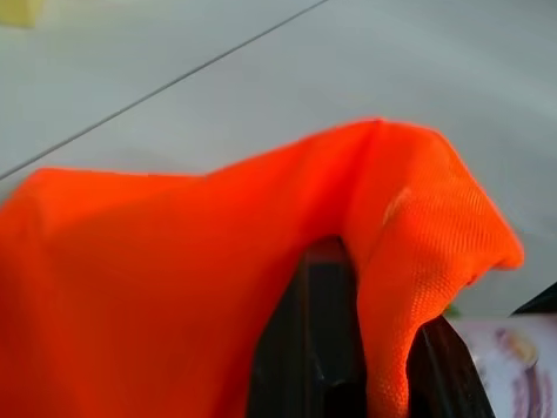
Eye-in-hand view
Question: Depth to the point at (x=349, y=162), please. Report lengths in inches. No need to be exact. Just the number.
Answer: 4

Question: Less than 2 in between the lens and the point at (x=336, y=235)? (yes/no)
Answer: no

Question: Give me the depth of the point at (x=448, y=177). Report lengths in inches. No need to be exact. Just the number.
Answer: 3

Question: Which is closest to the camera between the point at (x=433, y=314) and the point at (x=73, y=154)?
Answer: point at (x=433, y=314)

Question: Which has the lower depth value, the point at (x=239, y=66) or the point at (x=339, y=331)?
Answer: point at (x=339, y=331)

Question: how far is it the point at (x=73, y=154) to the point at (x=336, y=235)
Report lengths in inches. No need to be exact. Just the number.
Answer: 6

